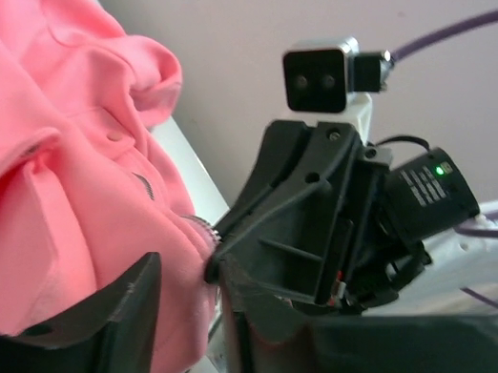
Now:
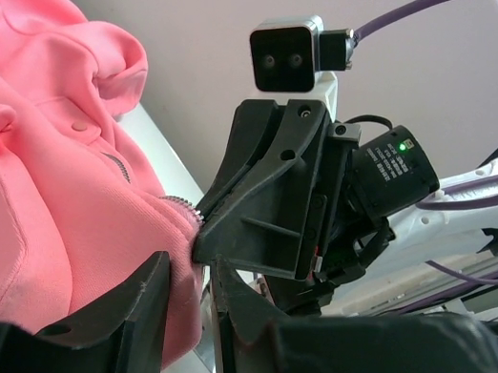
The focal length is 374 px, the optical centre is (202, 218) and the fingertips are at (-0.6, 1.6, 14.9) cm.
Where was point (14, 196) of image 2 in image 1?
[48, 210]
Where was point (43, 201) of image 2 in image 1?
[74, 215]
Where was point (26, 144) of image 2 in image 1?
[63, 161]
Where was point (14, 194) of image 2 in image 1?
[48, 208]
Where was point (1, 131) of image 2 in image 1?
[43, 150]
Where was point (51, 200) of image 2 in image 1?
[82, 214]
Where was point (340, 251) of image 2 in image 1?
[370, 275]
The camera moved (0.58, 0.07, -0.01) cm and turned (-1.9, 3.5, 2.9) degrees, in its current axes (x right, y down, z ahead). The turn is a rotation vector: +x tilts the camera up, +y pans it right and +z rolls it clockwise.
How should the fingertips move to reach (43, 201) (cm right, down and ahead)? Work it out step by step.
Match in image 1: (74, 215)
Lens distortion: small
Without the rotation = (74, 215) rotated by (1.9, -3.5, -2.9) degrees = (48, 210)
Disparity in y = 210 − 201 = 9 px, too small to triangulate
Depth by eye ≈ 18.8 cm
Right of the camera = (x − centre x) × depth ÷ focal length = (43 − 202) × 18.8 ÷ 374 = -8.0 cm
Down from the camera = (y − centre y) × depth ÷ focal length = (201 − 218) × 18.8 ÷ 374 = -0.9 cm
From the fingertips = (right, down, depth) − fingertips = (-8.0, -0.9, 18.8) − (-0.6, 1.6, 14.9) = (-7.4, -2.5, 3.9) cm
Would closing now pinch that exact spot? no
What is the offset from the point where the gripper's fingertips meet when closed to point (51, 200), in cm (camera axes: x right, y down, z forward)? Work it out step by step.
Match in image 1: (82, 214)
Lens distortion: small
Without the rotation = (82, 214) rotated by (1.9, -3.5, -2.9) degrees = (56, 208)
Disparity in y = 208 − 200 = 8 px, too small to triangulate
Depth by eye ≈ 18.7 cm
Right of the camera = (x − centre x) × depth ÷ focal length = (51 − 202) × 18.7 ÷ 374 = -7.5 cm
Down from the camera = (y − centre y) × depth ÷ focal length = (200 − 218) × 18.7 ÷ 374 = -0.9 cm
From the fingertips = (right, down, depth) − fingertips = (-7.5, -0.9, 18.7) − (-0.6, 1.6, 14.9) = (-6.9, -2.5, 3.8) cm
Would closing now pinch that exact spot? no
